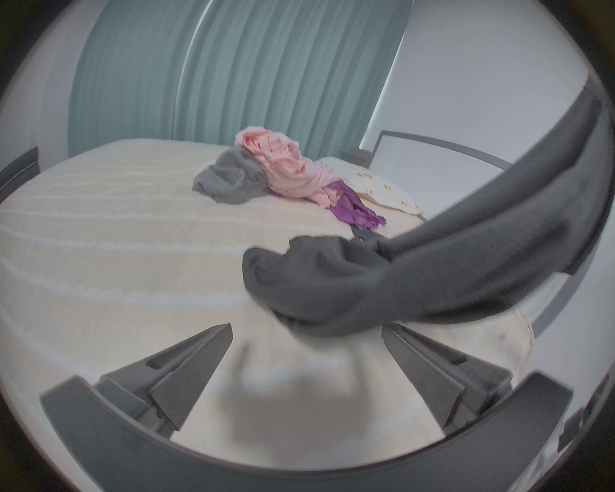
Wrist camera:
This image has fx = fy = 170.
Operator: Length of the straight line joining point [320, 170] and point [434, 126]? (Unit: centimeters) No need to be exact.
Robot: 91
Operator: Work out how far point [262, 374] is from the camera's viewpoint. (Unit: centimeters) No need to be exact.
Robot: 11
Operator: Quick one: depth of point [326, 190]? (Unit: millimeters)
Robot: 447
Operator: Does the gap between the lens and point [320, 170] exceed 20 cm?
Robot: Yes.
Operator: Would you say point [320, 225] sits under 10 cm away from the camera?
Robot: No.
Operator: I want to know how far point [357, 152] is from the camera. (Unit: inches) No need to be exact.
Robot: 54
